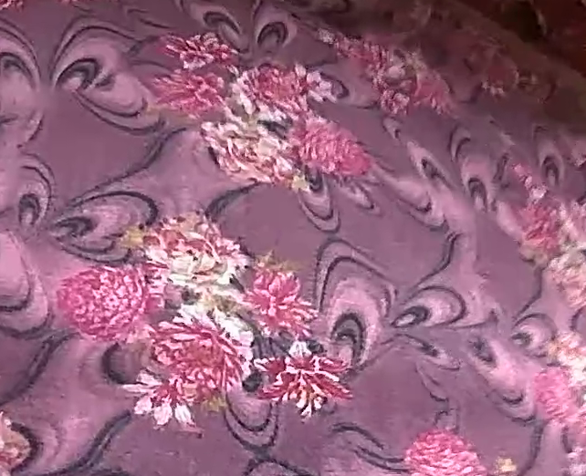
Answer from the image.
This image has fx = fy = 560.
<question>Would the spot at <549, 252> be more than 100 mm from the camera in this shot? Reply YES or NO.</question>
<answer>YES.</answer>
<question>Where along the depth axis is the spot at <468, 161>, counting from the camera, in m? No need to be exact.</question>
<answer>About 0.20 m.</answer>
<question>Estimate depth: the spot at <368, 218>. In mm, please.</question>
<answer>About 159 mm.</answer>
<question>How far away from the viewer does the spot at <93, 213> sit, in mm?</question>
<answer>About 122 mm.</answer>
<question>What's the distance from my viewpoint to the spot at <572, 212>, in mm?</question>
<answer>About 213 mm.</answer>
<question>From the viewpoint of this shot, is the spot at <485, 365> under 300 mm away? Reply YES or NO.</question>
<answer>YES.</answer>
